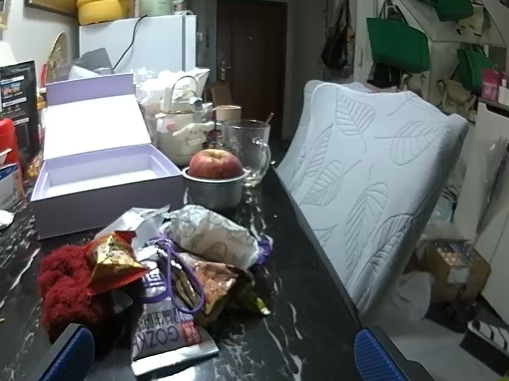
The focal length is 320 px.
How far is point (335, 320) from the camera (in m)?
0.27
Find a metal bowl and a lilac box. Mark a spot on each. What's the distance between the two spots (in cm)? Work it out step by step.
Metal bowl: pixel (212, 194), depth ≈ 43.8 cm
Lilac box: pixel (103, 165), depth ≈ 58.9 cm
Gap in the image plane ≈ 23.7 cm
Depth gap = 58.9 - 43.8 = 15.1 cm
Total distance = √(gap in the image plane² + depth gap²) = √(23.7² + 15.1²) = 28.1 cm
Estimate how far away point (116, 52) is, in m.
1.11
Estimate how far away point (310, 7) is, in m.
2.85
